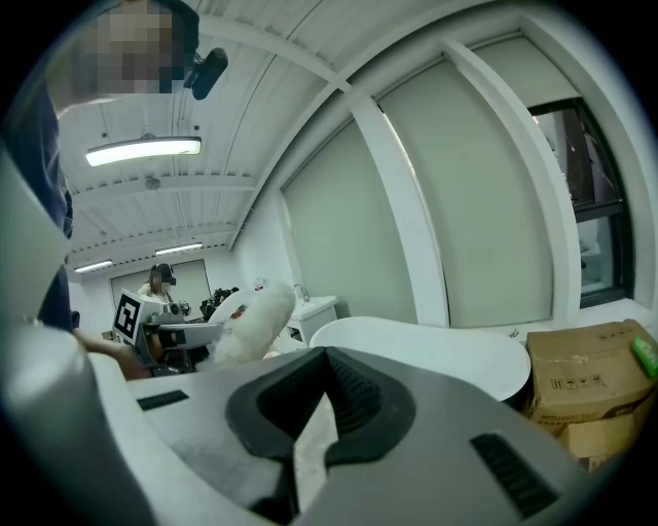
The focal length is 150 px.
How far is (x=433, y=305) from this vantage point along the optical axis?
932 mm

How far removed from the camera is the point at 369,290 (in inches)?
56.89

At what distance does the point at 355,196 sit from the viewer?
1.365m

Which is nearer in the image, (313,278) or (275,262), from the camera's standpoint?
(313,278)

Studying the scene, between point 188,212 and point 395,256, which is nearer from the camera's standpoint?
point 395,256

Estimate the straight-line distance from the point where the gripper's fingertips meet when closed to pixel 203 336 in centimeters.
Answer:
16.0

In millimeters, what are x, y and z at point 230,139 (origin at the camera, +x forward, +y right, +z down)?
(1293, -1125, -1455)

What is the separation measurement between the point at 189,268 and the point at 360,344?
5142 mm

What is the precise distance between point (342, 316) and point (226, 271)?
4.133 m

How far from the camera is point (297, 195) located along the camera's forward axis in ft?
6.453

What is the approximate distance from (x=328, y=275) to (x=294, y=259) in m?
0.644

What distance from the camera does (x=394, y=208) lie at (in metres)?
1.016

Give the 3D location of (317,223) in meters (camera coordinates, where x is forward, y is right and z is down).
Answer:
(1.786, -0.151, -0.515)

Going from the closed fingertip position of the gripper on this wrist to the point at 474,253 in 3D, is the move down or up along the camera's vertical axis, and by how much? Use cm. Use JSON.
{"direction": "up", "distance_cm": 14.5}

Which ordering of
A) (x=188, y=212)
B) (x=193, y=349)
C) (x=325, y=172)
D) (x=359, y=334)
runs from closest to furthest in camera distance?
(x=193, y=349) → (x=359, y=334) → (x=325, y=172) → (x=188, y=212)

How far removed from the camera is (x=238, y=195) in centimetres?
243.5

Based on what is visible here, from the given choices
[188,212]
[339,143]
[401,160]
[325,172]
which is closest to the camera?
[401,160]

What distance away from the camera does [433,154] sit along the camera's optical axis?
838 millimetres

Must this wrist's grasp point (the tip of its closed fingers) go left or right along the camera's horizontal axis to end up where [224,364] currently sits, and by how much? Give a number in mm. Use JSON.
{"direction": "left", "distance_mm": 114}

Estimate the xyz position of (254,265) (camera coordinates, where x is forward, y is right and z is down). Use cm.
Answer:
(323.6, -166.4, -3.8)

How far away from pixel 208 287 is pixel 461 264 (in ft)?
18.058

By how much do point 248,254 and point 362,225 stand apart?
3.052 meters

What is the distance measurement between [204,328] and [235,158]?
234.6cm

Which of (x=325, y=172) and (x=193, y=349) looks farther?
(x=325, y=172)

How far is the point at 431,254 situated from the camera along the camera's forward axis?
0.900 metres

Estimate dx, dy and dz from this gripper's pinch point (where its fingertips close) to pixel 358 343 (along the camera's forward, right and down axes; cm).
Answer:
(106.0, 23.3, 55.9)

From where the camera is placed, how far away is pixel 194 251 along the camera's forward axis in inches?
148.38
